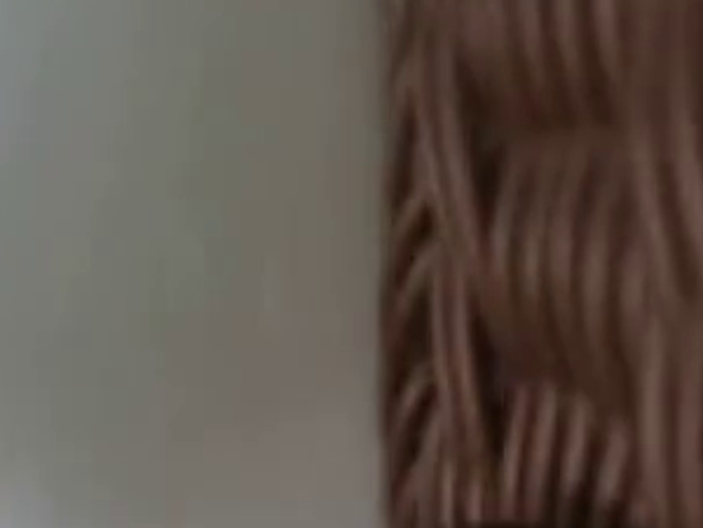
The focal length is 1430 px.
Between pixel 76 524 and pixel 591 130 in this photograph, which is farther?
pixel 76 524

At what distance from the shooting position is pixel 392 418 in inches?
5.56

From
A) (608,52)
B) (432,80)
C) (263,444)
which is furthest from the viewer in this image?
(263,444)

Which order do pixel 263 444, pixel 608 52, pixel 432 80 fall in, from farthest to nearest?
1. pixel 263 444
2. pixel 432 80
3. pixel 608 52

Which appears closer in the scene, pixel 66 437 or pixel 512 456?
pixel 512 456

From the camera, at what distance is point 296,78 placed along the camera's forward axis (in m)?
0.142

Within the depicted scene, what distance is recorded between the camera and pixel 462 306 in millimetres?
122

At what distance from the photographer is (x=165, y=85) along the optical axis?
0.139 meters

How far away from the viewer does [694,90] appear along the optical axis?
96 millimetres

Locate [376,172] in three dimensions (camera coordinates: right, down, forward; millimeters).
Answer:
(2, -9, 144)

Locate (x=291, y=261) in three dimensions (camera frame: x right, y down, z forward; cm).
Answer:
(-0.6, 0.0, 14.5)

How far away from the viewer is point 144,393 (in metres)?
0.140

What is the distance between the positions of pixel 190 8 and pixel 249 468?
0.153 ft

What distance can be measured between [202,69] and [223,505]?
0.144ft

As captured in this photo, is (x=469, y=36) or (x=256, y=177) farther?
(x=256, y=177)

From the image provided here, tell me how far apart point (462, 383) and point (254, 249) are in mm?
30

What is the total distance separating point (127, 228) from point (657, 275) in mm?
57

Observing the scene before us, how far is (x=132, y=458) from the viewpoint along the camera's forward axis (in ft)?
0.459

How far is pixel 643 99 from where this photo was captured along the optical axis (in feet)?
0.329

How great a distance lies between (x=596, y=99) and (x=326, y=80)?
0.044 metres

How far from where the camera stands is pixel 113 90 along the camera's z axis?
14.0cm

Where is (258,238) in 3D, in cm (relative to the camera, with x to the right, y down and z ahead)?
(-0.9, -0.3, 14.3)
